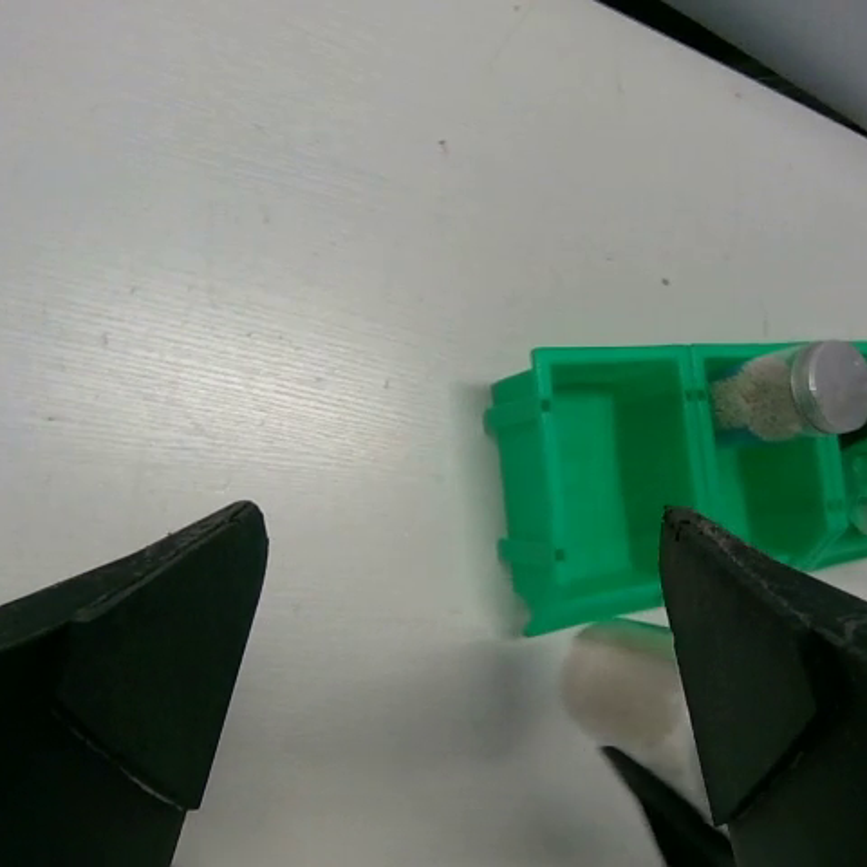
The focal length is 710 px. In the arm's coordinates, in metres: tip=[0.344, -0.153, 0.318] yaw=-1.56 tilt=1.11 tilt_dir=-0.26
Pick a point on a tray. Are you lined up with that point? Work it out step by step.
Tray: at (598, 490)
Going straight down, the gripper lands at: (239, 538)
Offset right in the image ≈ 0.249 m
Offset up in the image ≈ 0.036 m
Image right, in the arm's axes = (cos(yaw), sin(yaw)) = (cos(-1.56), sin(-1.56)) = (0.011, -1.000)
Image up, in the arm's axes = (-sin(yaw), cos(yaw)) = (1.000, 0.011)
Move = offset right · image right + offset up · image up = 0.249 · (0.011, -1.000) + 0.036 · (1.000, 0.011) = (0.039, -0.249) m
Goal = tip + move = (0.344, -0.153) + (0.039, -0.249) = (0.383, -0.402) m
Length of the move = √(0.039² + (-0.249)²) = 0.252 m
Lined up (within 0.02 m)? 0.252 ≥ 0.02, so no
